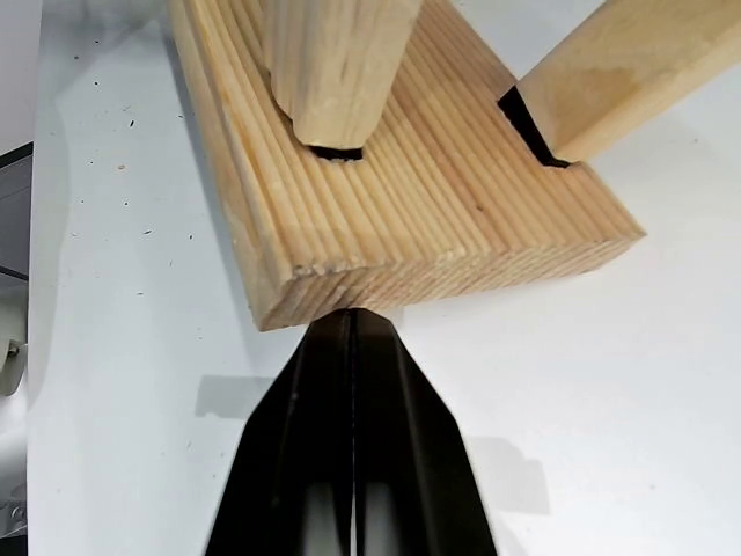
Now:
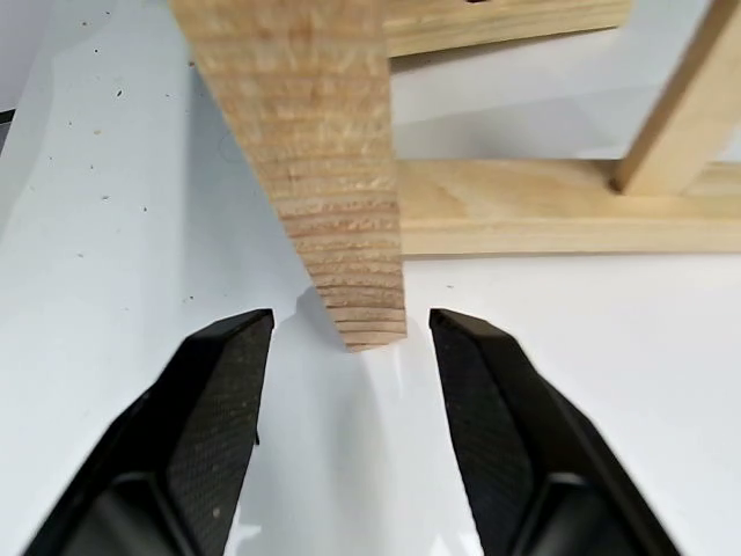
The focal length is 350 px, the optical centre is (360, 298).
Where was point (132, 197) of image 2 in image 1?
[173, 227]
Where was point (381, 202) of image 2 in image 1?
moved
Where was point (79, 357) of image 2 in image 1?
[164, 394]
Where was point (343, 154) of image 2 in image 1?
moved
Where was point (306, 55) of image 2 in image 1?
moved
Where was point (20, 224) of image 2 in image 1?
[70, 273]
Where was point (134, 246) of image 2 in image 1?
[188, 276]
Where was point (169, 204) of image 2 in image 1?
[211, 228]
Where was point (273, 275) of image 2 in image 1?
hidden
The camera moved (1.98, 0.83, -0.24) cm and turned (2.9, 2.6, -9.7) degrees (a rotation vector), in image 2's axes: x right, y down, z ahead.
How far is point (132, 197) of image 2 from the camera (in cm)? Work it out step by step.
Match in image 1: (173, 227)
Lens distortion: small
With the camera's turn undone = (173, 227) rotated by (-2.9, -2.6, 9.7) degrees = (168, 212)
Shift in x = 168 - 132 = 36 px
Pixels from centre = 168 - 360 = -192 px
Depth = (focal length * move right - pixels from centre * move ahead) / shift = (350 * 1.98 - (-192) * (-0.24)) / 36 = (693 - 46.08) / 36 = 646.92 / 36 = 18.0 cm
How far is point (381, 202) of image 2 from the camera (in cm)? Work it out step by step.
Match in image 1: it moved, so can't triangulate
Depth by eye ≈ 7.5 cm
